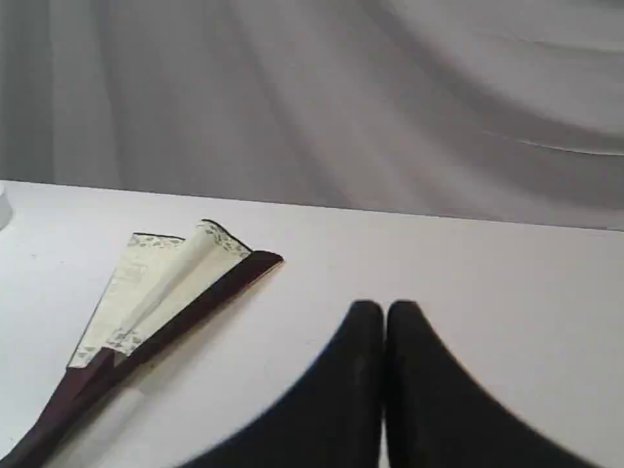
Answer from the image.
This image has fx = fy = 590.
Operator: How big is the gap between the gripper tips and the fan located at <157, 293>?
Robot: 16.0 inches.
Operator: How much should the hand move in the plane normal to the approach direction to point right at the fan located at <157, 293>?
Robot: 7.1 inches to the left; 6.4 inches down.
